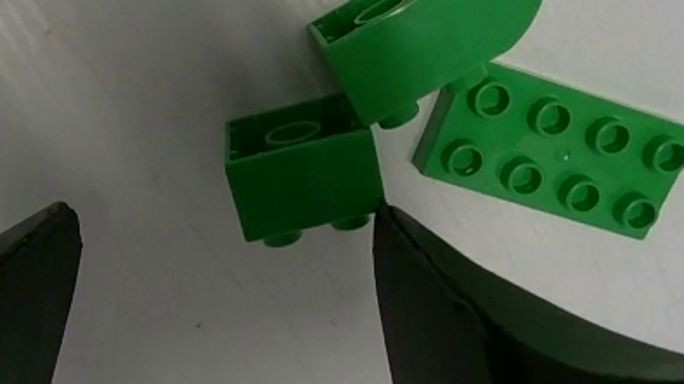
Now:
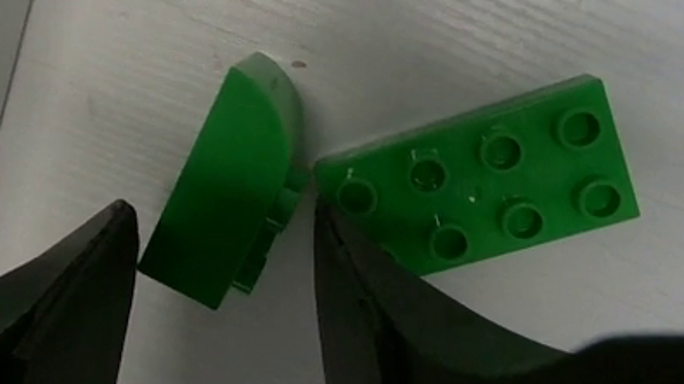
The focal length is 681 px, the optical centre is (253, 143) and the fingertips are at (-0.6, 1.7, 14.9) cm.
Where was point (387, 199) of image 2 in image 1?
[512, 117]
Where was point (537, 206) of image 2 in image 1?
[600, 191]
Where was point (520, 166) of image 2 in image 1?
[617, 155]
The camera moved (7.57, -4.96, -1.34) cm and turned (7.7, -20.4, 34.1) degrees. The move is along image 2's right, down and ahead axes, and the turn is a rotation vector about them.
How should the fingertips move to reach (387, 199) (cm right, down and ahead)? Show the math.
In image 1: (512, 117)
Lens distortion: small
With the camera's turn undone = (512, 117) rotated by (-7.7, 20.4, -34.1) degrees = (777, -43)
Shift in x = 777 − 387 = 390 px
Pixels from centre = 777 − 253 = 524 px
Depth = (focal length × move right − pixels from centre × move ahead) ÷ shift = (681 × 7.57 − 524 × (-1.34)) ÷ 390 = (5155.17 − (-702.16)) ÷ 390 = 5857.33 ÷ 390 = 15.0 cm
Right of the camera = (x − centre x) × depth ÷ focal length = (387 − 253) × 15.0 ÷ 681 = 3.0 cm
Down from the camera = (y − centre y) × depth ÷ focal length = (199 − 143) × 15.0 ÷ 681 = 1.2 cm
Offset = (right, down, depth) − fingertips = (3.0, 1.2, 15.0) − (-0.6, 1.7, 14.9) = (3.6, -0.5, 0.1) cm
Would closing now pinch that exact spot? maybe
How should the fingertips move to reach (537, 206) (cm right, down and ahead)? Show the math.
In image 1: (600, 191)
Lens distortion: small
With the camera's turn undone = (600, 191) rotated by (-7.7, 20.4, -34.1) degrees = (958, -44)
Shift in x = 958 − 537 = 421 px
Pixels from centre = 958 − 253 = 705 px
Depth = (focal length × move right − pixels from centre × move ahead) ÷ shift = (681 × 7.57 − 705 × (-1.34)) ÷ 421 = (5155.17 − (-944.7)) ÷ 421 = 6099.87 ÷ 421 = 14.5 cm
Right of the camera = (x − centre x) × depth ÷ focal length = (537 − 253) × 14.5 ÷ 681 = 6.0 cm
Down from the camera = (y − centre y) × depth ÷ focal length = (206 − 143) × 14.5 ÷ 681 = 1.3 cm
Offset = (right, down, depth) − fingertips = (6.0, 1.3, 14.5) − (-0.6, 1.7, 14.9) = (6.6, -0.4, -0.4) cm
Would closing now pinch that exact spot? no
